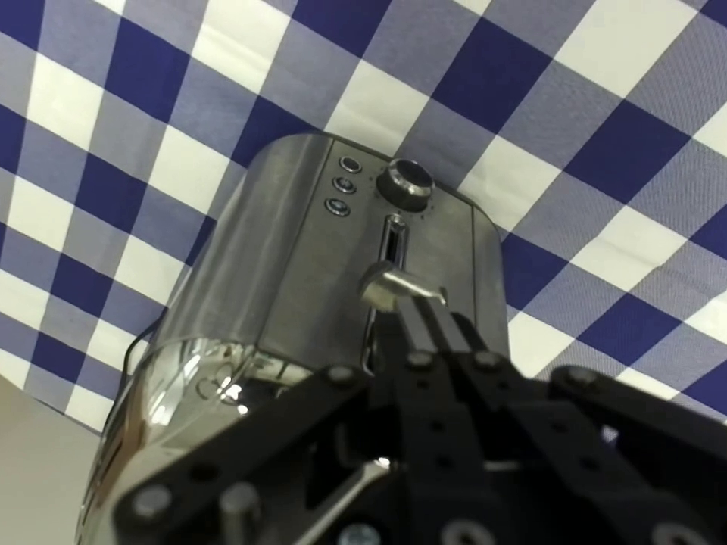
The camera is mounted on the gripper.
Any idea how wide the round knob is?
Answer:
Close to 2.6 cm.
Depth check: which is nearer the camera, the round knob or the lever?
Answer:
The lever is closer.
